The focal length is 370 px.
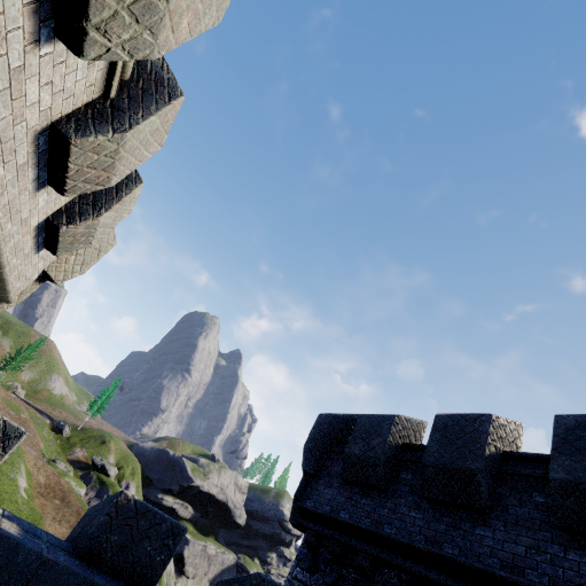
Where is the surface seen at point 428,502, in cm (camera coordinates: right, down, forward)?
(286, 442, 758)

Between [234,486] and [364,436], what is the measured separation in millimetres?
79069

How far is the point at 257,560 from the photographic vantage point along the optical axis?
259 feet

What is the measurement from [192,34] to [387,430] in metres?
8.82

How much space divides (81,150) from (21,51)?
58.2 inches

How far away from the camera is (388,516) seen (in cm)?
806

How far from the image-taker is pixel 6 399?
174 feet

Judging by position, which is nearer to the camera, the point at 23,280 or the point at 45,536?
the point at 45,536

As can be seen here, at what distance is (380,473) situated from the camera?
8.61 metres

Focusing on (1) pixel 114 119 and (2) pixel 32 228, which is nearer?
(1) pixel 114 119

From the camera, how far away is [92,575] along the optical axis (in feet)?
16.7

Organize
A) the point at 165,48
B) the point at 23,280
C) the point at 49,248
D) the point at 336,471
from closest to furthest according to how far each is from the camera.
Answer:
1. the point at 165,48
2. the point at 49,248
3. the point at 23,280
4. the point at 336,471

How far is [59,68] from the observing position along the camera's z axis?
3574mm

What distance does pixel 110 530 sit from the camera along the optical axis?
571 cm

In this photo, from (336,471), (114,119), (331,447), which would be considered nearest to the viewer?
(114,119)

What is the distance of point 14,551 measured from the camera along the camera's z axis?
4628 millimetres

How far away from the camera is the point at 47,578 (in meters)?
4.72

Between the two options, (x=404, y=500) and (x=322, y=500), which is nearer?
(x=404, y=500)

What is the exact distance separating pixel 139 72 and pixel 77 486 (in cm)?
5535

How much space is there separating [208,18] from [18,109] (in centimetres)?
208

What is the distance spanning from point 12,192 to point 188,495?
78251mm

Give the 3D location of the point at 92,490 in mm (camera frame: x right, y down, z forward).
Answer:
(-27107, 26820, 50480)

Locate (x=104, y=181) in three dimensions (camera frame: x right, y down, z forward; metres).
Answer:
(-2.73, -1.62, 5.46)
